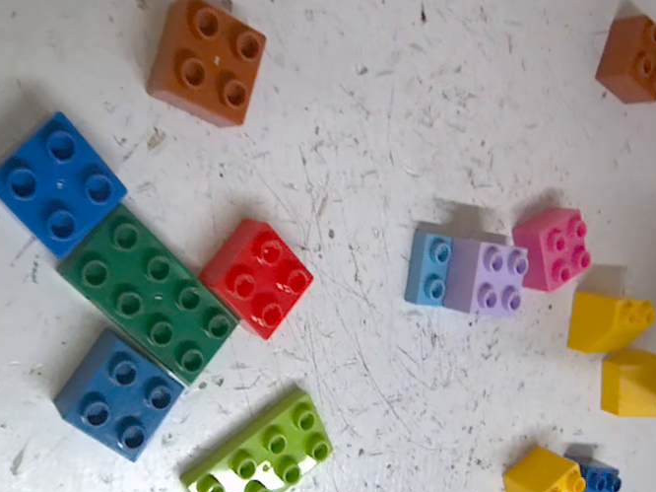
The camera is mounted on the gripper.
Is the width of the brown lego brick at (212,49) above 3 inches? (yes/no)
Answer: No
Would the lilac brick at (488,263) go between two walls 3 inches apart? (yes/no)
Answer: Yes
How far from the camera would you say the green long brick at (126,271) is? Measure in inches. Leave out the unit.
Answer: 9
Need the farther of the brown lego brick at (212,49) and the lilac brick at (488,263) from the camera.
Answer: lilac brick
